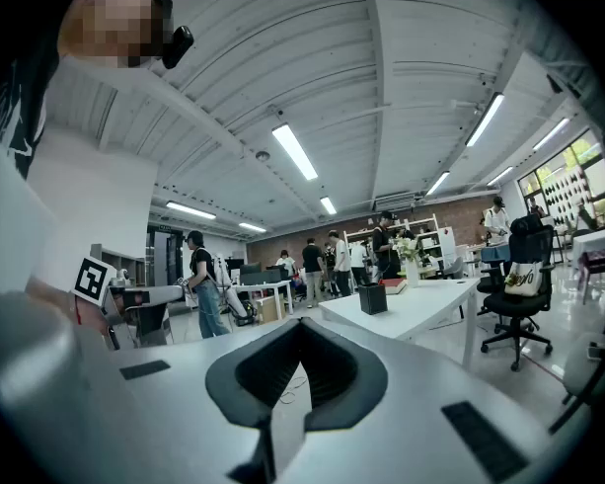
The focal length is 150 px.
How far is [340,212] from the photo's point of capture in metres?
5.140

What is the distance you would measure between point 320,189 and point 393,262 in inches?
100.26

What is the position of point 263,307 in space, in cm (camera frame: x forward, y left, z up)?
(245.1, 69.2, -115.6)

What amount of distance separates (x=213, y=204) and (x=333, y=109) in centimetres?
352.1

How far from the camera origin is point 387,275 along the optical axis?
2028mm

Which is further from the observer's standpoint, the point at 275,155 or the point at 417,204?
the point at 417,204

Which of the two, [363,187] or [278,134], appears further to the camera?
[363,187]

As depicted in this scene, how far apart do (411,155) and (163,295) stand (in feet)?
12.959

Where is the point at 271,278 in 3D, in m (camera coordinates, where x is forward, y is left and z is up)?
(2.988, 0.629, -0.742)

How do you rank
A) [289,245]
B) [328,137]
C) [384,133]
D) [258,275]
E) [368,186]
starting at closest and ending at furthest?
[384,133] → [328,137] → [258,275] → [368,186] → [289,245]

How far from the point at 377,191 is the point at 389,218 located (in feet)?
7.714

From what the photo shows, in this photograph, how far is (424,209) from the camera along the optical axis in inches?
162.75

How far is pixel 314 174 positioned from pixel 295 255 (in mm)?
3338

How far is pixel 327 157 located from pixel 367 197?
2461 millimetres

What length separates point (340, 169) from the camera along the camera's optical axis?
3.001 m

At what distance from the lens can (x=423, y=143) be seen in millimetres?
2149

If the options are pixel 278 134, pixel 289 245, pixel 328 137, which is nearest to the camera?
pixel 278 134

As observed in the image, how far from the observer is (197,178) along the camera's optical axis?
96.51 inches

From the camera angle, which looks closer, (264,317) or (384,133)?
(384,133)

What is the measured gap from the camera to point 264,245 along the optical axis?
568.9cm

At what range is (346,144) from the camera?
2.290 meters

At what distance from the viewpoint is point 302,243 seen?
530.7 centimetres

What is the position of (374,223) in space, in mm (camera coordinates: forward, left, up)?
(4775, -2436, 622)
